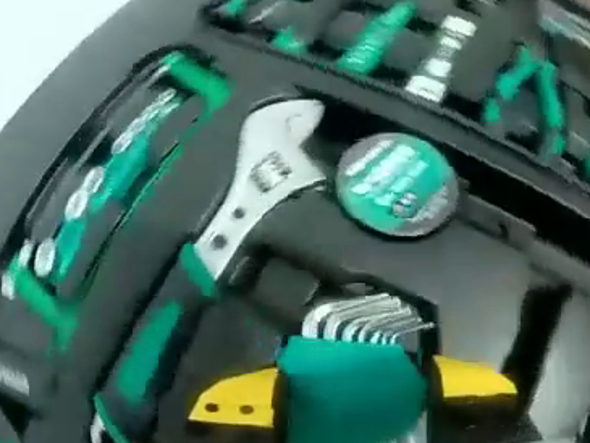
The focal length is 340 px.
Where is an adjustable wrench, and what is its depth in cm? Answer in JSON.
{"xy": [277, 170], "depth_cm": 15.5}
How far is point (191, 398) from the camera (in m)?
0.112
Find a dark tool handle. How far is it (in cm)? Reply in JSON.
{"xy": [143, 371], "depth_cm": 11.4}
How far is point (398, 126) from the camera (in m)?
0.170
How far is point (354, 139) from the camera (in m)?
0.166
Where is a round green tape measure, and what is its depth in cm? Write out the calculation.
Location: (395, 181)
Opposite edges: (337, 185), (456, 185)
Span in pixels = 456 − 337 = 119 px
Physical span ≈ 5.6 cm
Distance from the camera = focal length × physical span / span in pixels = 340 × 5.6 / 119 = 16.0 cm
